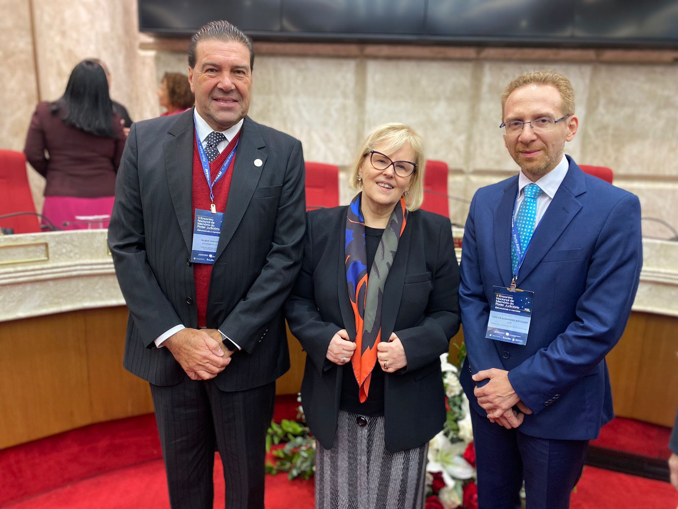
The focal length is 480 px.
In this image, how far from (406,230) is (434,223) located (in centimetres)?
9

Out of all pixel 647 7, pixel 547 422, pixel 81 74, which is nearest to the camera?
pixel 547 422

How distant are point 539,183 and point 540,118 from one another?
0.16 m

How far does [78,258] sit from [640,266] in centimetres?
182

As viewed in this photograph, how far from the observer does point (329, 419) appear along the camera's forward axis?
129 centimetres

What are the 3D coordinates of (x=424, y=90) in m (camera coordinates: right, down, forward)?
(0.71, -1.35, 4.01)

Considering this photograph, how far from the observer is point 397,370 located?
1.26 metres

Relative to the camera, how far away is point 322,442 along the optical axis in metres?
1.31

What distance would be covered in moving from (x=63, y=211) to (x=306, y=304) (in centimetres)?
177

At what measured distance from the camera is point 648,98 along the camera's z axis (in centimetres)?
387

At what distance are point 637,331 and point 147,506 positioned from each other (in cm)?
218

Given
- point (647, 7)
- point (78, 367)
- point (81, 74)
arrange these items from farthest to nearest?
point (647, 7) → point (81, 74) → point (78, 367)

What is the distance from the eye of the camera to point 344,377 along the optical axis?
4.29 feet

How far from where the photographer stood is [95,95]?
237cm

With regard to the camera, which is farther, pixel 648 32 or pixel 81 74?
pixel 648 32

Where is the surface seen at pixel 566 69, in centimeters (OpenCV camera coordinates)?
(183, -148, 389)

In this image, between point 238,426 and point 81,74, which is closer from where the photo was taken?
point 238,426

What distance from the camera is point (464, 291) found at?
1.31 m

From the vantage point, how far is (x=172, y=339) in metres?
1.24

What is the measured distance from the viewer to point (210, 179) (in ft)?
4.17

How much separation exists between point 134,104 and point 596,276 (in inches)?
158

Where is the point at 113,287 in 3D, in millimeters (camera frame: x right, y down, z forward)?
(-880, 128, 1889)

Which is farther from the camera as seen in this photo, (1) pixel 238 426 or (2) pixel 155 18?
(2) pixel 155 18
